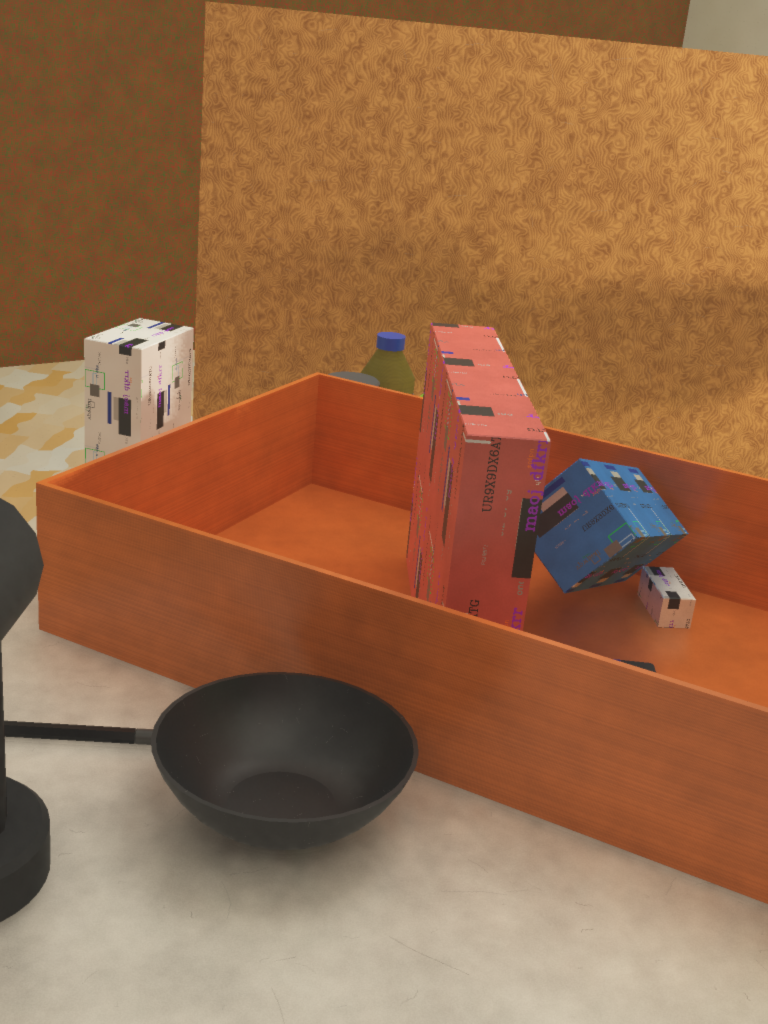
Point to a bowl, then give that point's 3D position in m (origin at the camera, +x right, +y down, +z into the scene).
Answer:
[283, 757], at (-0.065, 0.159, 0.779)

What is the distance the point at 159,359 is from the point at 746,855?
0.648m

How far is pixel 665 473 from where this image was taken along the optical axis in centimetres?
106.1

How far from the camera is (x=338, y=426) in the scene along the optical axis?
1.205 meters

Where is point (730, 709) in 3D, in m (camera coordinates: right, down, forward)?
(0.193, 0.110, 0.670)

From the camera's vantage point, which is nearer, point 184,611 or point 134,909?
point 134,909

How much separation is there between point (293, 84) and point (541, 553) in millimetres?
772

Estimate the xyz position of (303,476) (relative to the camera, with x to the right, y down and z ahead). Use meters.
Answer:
(-0.082, -0.036, 1.223)

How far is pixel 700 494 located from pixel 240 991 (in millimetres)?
625

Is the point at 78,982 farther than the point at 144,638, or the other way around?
the point at 144,638

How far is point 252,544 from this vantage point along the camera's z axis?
3.569 feet

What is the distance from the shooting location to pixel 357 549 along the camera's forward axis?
3.604ft

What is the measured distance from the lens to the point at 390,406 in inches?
46.08

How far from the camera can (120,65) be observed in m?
3.494

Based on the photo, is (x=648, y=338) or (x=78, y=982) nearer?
(x=78, y=982)

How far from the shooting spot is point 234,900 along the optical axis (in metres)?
0.661

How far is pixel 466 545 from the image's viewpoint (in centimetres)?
76.8

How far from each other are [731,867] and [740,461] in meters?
0.901
